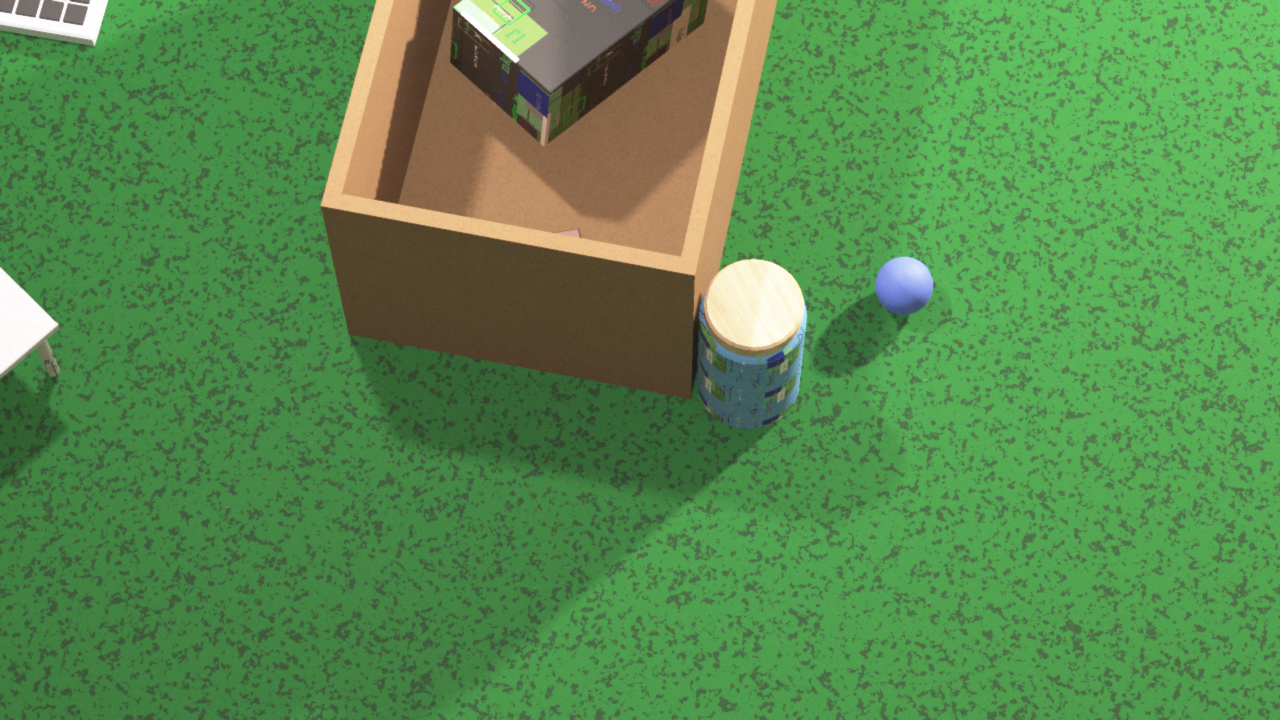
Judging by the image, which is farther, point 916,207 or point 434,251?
point 916,207

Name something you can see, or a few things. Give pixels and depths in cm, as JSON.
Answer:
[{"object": "jar", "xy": [750, 344], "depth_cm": 221.9}]

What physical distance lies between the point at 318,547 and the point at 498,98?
0.355 meters

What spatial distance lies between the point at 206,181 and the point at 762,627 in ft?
1.801

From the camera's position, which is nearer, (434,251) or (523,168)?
(434,251)

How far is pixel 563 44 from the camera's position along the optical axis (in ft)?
7.584

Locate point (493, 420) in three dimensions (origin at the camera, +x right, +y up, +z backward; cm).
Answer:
(-10.8, -4.5, -235.6)

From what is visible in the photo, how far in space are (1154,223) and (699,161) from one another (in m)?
0.347

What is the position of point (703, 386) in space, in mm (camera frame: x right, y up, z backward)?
(46, -19, -2325)

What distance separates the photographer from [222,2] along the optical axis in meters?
2.494

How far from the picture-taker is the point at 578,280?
2207mm

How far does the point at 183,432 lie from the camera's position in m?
2.353

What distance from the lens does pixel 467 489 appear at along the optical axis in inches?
91.92

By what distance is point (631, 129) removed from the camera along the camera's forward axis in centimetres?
244.6

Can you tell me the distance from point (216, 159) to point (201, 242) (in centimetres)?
7.0

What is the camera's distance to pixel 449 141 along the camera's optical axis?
96.17 inches

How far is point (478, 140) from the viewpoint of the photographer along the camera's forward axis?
244.3cm
